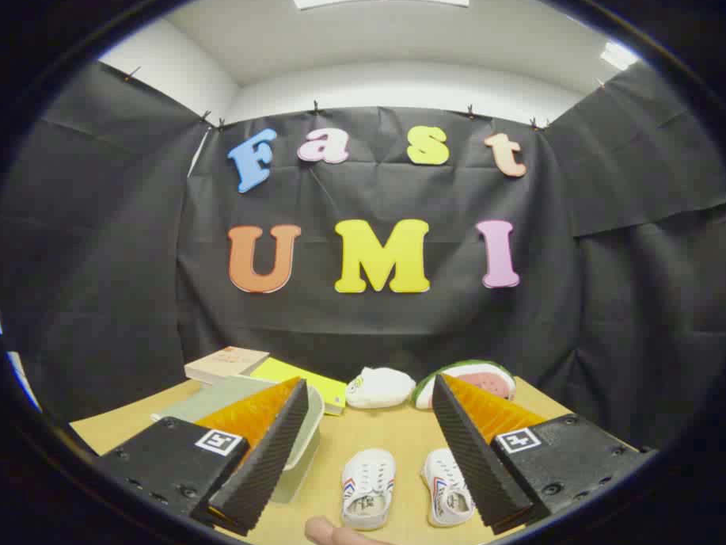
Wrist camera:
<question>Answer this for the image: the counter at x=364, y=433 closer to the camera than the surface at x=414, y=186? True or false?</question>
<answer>True.</answer>
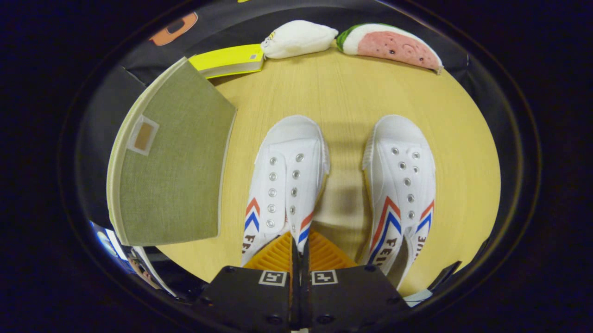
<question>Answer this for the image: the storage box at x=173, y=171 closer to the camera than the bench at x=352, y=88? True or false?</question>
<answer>True.</answer>
